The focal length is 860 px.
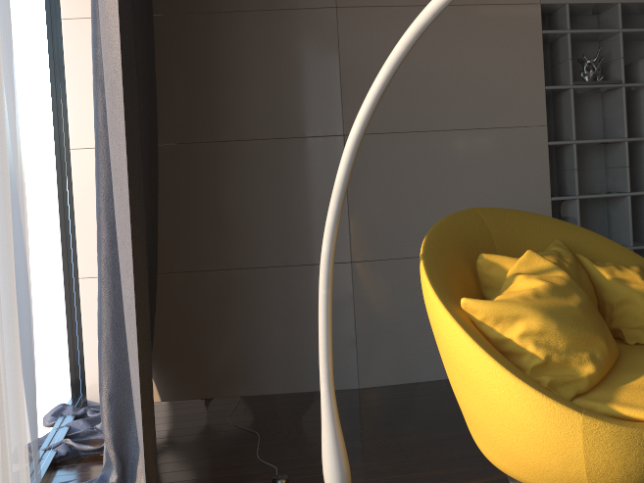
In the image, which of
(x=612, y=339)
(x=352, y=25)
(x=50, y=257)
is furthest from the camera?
(x=352, y=25)

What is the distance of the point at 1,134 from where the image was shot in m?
2.86

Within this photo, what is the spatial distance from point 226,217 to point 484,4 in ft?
6.09

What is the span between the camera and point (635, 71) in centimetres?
497

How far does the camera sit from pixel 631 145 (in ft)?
16.8

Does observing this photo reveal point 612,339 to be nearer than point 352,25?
Yes

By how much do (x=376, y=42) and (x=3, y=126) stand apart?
2354mm

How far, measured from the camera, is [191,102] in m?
4.82

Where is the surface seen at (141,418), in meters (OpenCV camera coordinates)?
(-0.55, 0.55, 2.87)

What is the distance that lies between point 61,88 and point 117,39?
2.31m

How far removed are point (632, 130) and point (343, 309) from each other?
209 cm

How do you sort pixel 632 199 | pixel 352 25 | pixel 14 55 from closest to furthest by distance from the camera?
pixel 14 55, pixel 352 25, pixel 632 199

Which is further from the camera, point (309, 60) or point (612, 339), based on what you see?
point (309, 60)

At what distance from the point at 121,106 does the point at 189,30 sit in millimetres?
2079

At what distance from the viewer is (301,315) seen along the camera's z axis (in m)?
4.83

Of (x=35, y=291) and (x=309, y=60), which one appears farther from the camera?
(x=309, y=60)

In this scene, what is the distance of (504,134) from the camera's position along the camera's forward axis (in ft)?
15.6

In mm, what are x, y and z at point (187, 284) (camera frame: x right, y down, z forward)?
(-712, 229, 4896)

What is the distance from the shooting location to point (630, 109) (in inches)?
200

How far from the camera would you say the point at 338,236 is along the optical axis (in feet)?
15.7

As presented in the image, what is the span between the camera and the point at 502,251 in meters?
3.46

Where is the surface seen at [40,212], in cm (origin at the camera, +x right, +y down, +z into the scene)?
(-124, -14, 414)

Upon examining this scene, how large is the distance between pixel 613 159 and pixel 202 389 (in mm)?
2715
